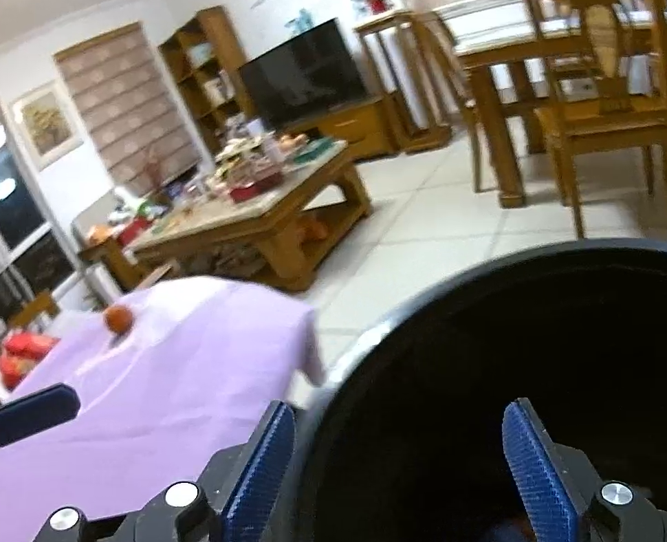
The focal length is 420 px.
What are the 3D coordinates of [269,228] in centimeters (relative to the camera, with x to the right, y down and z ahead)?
(-28.4, -18.9, 188.1)

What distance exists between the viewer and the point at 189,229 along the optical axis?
217.2cm

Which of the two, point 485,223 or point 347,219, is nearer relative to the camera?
point 485,223

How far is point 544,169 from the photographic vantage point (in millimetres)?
2096

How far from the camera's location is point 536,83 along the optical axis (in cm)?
225.4

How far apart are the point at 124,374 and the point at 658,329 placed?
46.3 cm

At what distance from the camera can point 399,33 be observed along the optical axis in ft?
9.356

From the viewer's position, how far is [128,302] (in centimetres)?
55.8

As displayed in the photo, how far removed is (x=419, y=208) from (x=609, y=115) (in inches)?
50.03

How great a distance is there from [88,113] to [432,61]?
320.6 cm

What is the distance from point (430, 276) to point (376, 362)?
4.839ft

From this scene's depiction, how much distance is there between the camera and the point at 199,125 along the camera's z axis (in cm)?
447.5

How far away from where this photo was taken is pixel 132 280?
3046 millimetres

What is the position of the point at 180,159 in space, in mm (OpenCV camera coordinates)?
(-1669, -1207, 4305)

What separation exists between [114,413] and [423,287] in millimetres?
1414

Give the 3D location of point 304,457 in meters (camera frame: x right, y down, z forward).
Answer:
(-0.018, 0.100, 0.216)

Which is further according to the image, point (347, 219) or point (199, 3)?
point (199, 3)

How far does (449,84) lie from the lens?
1917 millimetres

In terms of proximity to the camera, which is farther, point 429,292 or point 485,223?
point 485,223

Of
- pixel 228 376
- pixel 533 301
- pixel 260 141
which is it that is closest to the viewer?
pixel 533 301

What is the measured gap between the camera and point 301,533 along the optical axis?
0.604 ft

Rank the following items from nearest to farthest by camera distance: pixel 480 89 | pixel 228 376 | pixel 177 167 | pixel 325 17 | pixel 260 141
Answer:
pixel 228 376, pixel 480 89, pixel 260 141, pixel 325 17, pixel 177 167

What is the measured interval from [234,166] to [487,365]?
236.4 centimetres
